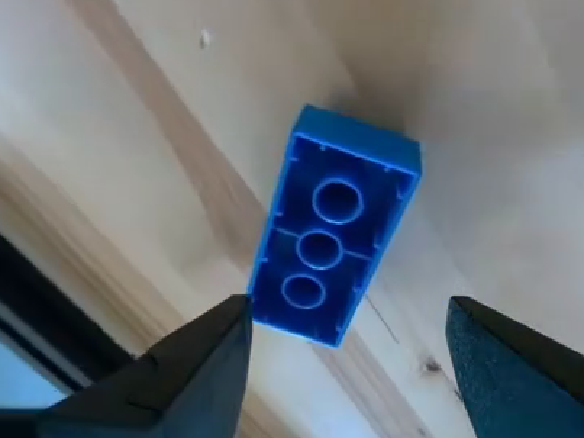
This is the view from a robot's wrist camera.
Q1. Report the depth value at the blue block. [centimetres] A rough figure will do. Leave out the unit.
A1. 11

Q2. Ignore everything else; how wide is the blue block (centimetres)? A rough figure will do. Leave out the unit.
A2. 3

